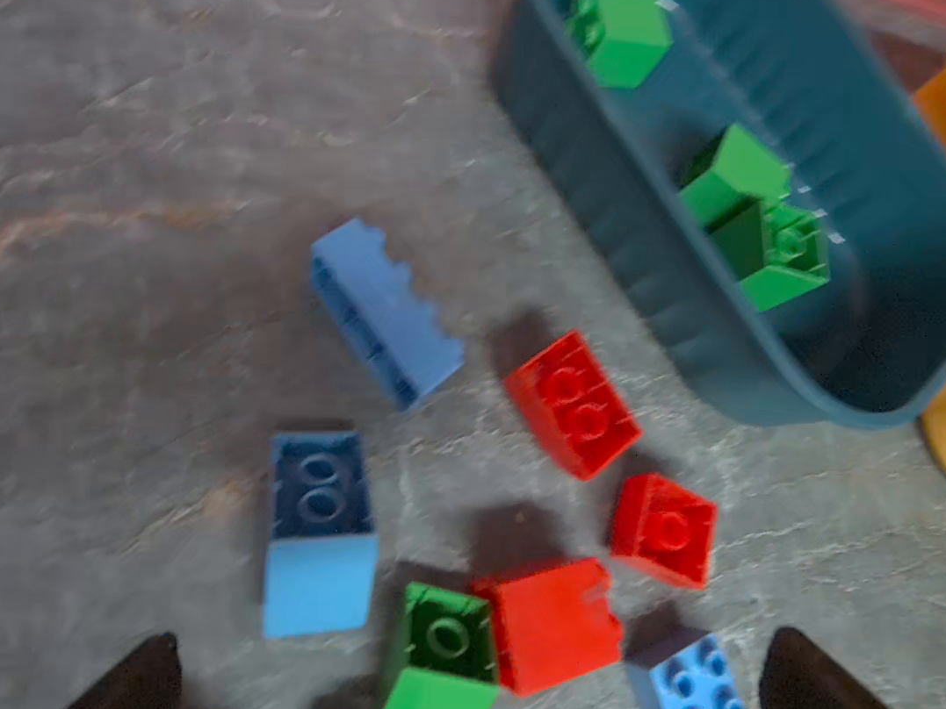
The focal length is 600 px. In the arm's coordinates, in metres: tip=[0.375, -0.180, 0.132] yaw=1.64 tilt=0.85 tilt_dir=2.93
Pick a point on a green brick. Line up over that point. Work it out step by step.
Green brick: pixel (444, 666)
Spot straight below the gripper: (363, 613)
Offset right in the image ≈ 0.026 m
Offset up in the image ≈ -0.016 m
Image right, in the arm's axes = (cos(yaw), sin(yaw)) = (cos(1.64), sin(1.64)) = (-0.069, 0.998)
Image up, in the arm's axes = (-sin(yaw), cos(yaw)) = (-0.998, -0.069)
Move = offset right × image right + offset up × image up = 0.026 × (-0.069, 0.998) + (-0.016) × (-0.998, -0.069) = (0.014, 0.027) m
Target = tip + move = (0.375, -0.180) + (0.014, 0.027) = (0.389, -0.153) m
Distance to move = √(0.014² + 0.027²) = 0.030 m
Already lined up (within 0.02 m)? 0.030 ≥ 0.02, so no
